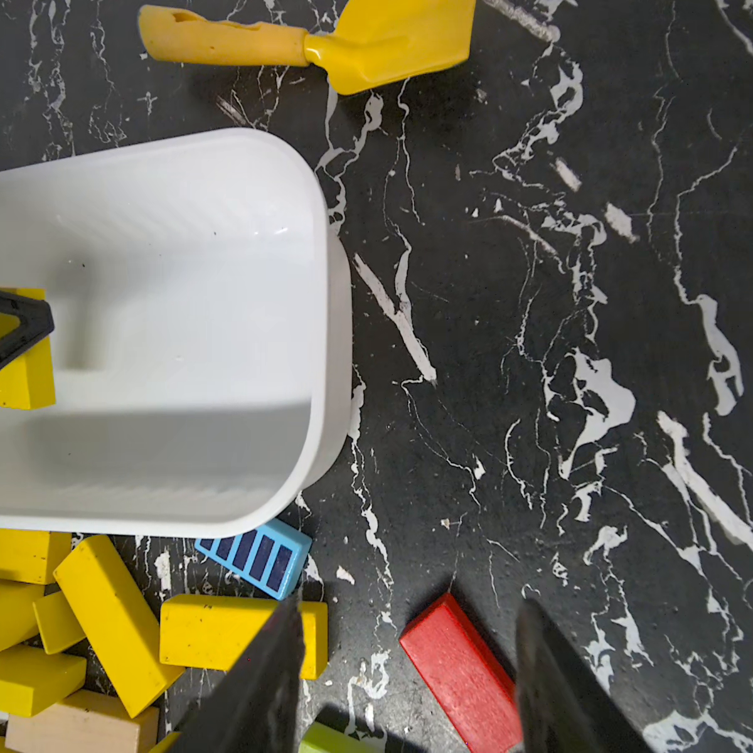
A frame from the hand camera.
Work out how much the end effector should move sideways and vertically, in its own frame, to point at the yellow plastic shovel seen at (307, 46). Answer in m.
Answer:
left by 0.061, then up by 0.141
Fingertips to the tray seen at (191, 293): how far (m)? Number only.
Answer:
0.229
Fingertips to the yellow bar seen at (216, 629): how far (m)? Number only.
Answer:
0.175
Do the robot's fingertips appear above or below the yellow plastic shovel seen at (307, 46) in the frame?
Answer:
below
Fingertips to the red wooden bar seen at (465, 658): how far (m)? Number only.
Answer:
0.118
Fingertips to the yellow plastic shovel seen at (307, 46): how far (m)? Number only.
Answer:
0.281
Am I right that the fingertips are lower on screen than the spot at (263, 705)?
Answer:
no
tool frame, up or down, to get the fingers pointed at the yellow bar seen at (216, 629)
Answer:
down
